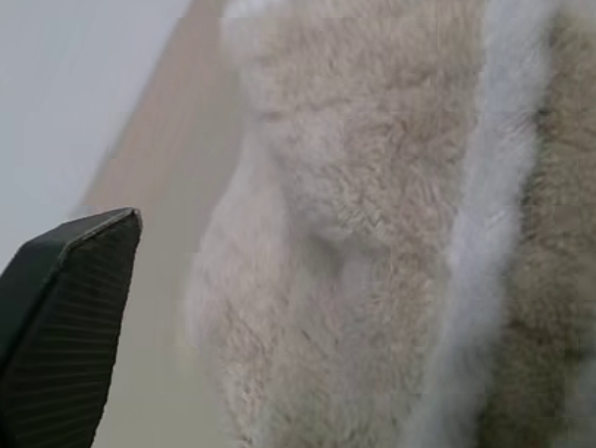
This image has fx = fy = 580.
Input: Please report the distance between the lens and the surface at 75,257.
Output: 0.076 meters
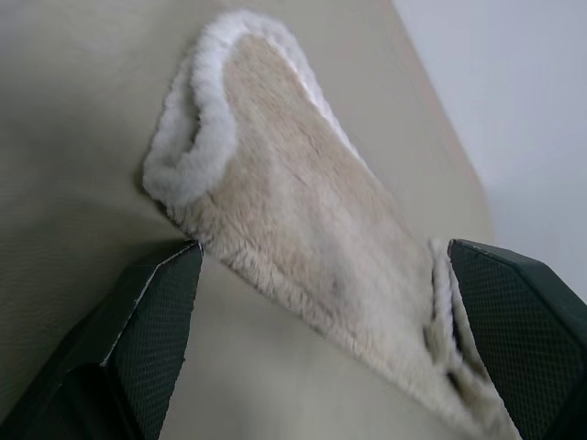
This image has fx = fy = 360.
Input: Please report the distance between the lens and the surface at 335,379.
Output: 0.136 meters
